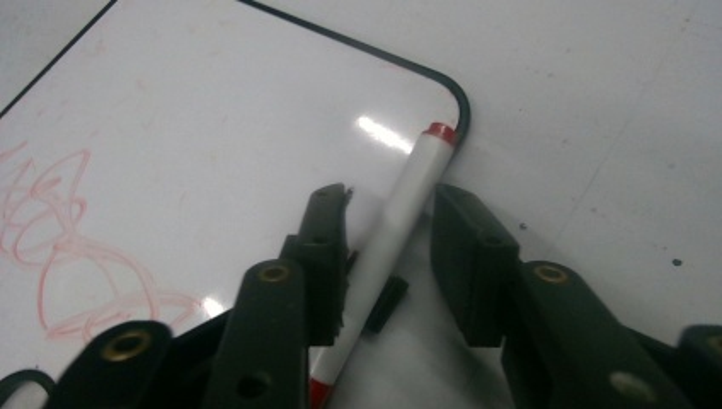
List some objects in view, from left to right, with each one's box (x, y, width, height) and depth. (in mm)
1. whiteboard: [0, 0, 460, 377]; 147 mm
2. white marker: [310, 123, 146, 286]; 113 mm

